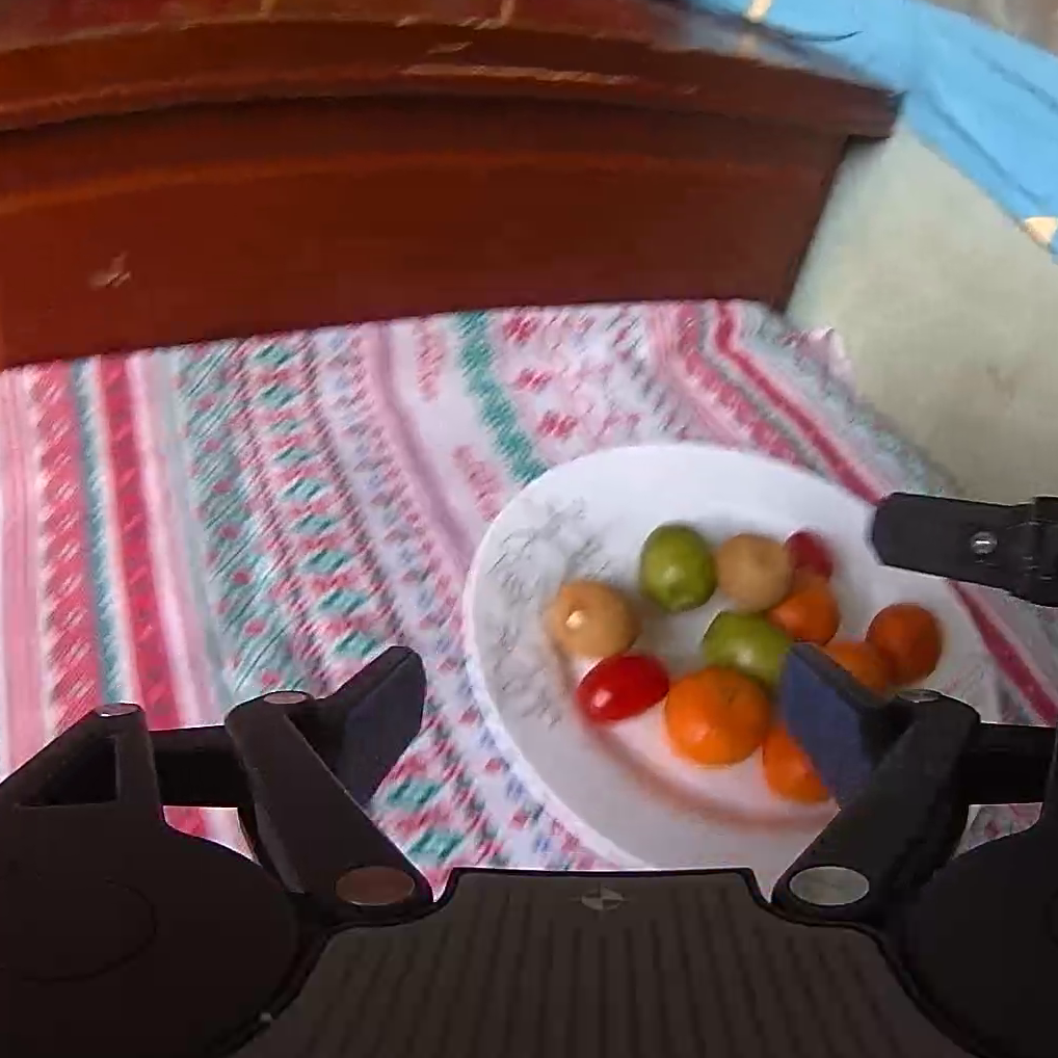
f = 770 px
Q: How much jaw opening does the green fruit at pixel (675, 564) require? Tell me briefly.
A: The green fruit at pixel (675, 564) measures 1.0 inches across.
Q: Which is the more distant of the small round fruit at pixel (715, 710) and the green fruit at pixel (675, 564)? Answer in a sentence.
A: Of the two, the small round fruit at pixel (715, 710) and the green fruit at pixel (675, 564), the farther is the green fruit.
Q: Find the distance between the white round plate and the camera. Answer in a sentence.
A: The camera depth at the white round plate is 8.4 inches.
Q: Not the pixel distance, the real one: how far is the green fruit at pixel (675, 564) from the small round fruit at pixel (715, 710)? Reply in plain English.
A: Straight-line distance, the green fruit at pixel (675, 564) to the small round fruit at pixel (715, 710): 2.3 inches.
